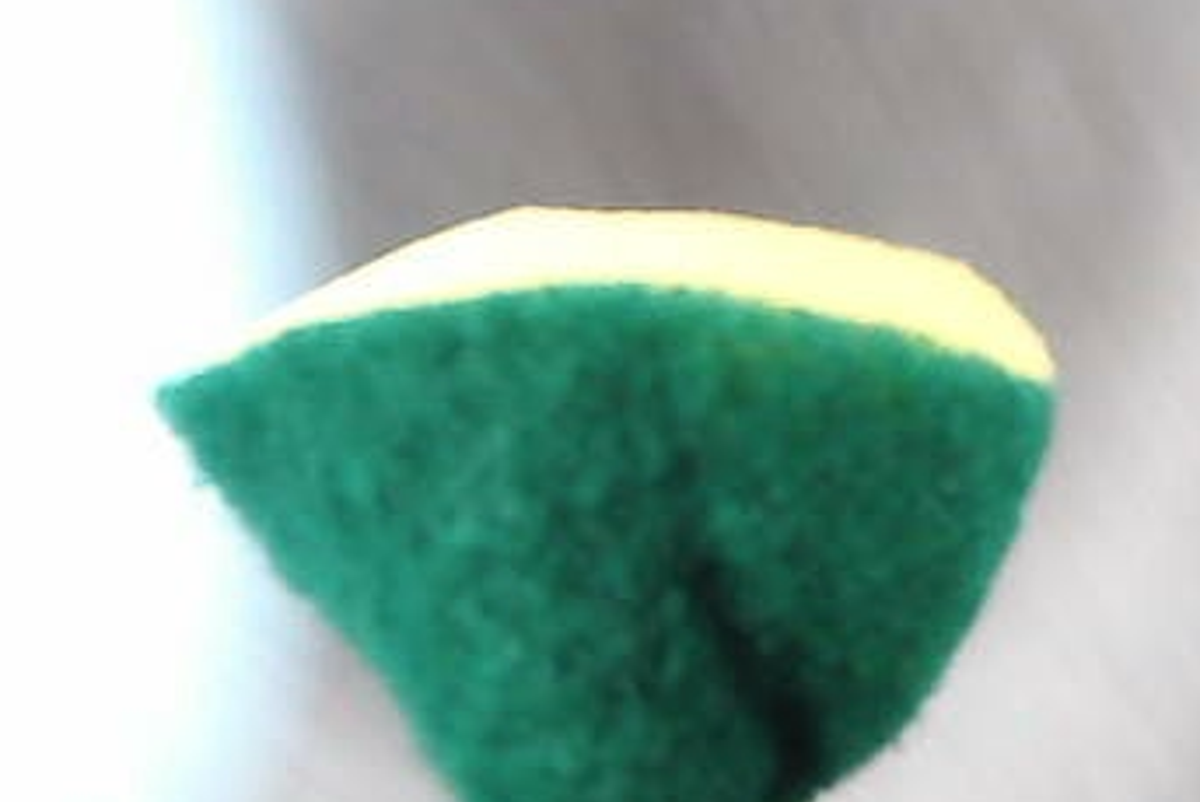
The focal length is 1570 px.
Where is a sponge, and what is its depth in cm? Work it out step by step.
Location: (648, 488)
Edges: (407, 716), (996, 289)
Size in the image = √((996 − 407)² + (716 − 289)²) = 727 px
True size ≈ 4.8 cm
Distance = focal length × true size ÷ size in the image = 1570 × 4.8 ÷ 727 = 10.4 cm
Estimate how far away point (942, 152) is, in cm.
29.6
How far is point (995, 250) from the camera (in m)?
0.288
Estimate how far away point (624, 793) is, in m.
0.097
